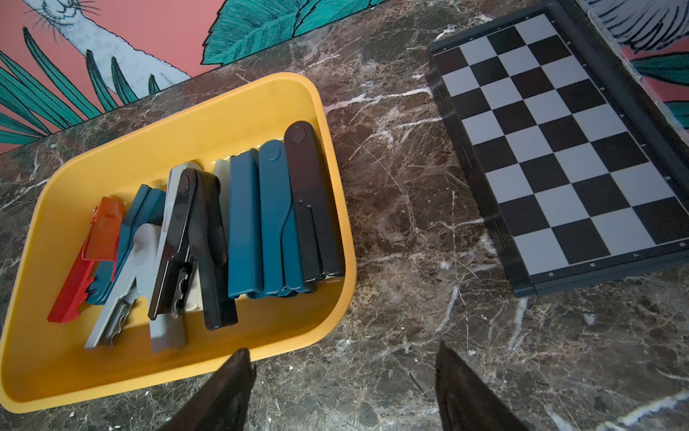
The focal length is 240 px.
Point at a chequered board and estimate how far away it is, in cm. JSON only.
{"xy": [589, 204], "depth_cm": 18.5}
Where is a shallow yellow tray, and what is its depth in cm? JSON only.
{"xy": [82, 370], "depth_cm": 25.9}
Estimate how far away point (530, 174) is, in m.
0.201
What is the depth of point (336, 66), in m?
0.339
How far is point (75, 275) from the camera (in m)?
0.290
